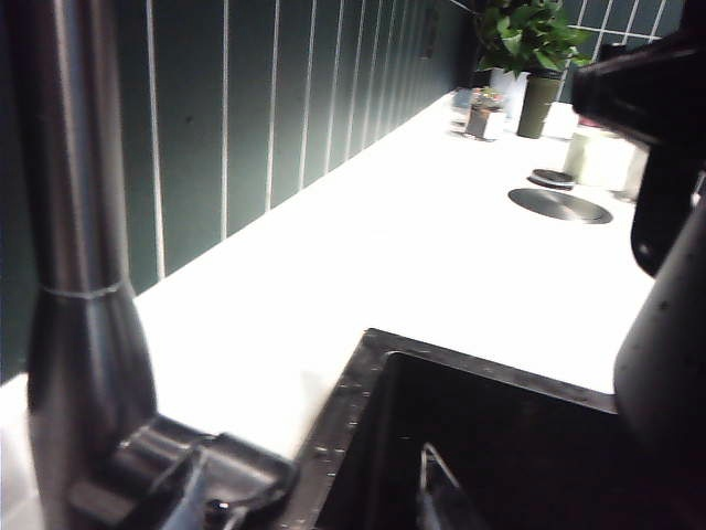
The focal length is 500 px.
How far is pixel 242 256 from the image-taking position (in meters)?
0.429

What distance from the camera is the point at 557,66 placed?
1492mm

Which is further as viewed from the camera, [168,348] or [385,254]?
[385,254]

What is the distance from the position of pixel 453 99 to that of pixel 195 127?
4.481ft

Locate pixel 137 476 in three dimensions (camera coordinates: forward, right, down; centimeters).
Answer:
(15.9, -7.1, 6.6)

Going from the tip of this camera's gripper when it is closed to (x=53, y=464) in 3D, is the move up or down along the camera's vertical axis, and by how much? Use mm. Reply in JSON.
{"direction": "down", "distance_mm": 26}

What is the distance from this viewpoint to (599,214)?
31.31 inches

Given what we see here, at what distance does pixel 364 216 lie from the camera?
664 mm

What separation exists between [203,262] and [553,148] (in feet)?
3.645

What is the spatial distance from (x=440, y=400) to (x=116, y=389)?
27.3 cm

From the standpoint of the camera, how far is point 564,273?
575 millimetres

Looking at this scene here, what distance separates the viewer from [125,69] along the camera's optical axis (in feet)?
0.824

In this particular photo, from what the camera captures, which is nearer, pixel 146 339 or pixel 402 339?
pixel 146 339

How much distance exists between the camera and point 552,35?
1480 millimetres

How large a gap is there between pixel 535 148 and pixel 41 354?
4.093ft

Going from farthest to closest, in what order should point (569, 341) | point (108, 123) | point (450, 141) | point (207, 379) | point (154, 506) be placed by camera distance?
point (450, 141), point (569, 341), point (207, 379), point (108, 123), point (154, 506)

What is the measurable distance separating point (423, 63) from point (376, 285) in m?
0.673

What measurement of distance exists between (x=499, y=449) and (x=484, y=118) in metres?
0.951

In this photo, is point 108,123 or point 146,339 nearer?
point 108,123

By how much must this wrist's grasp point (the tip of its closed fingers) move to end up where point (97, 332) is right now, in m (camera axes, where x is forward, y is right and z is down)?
(0.054, -0.069, -0.018)

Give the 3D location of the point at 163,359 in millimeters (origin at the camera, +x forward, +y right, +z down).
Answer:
(347, -137, 64)

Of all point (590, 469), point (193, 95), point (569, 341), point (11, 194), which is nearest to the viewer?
point (11, 194)

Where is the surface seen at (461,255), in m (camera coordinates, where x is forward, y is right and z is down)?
(0.586, 0.116, -0.012)

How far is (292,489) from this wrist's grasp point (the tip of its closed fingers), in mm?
82

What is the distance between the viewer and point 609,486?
1.235ft

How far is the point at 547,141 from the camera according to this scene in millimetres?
1343

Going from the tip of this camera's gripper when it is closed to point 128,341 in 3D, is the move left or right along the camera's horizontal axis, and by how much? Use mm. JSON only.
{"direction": "left", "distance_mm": 64}
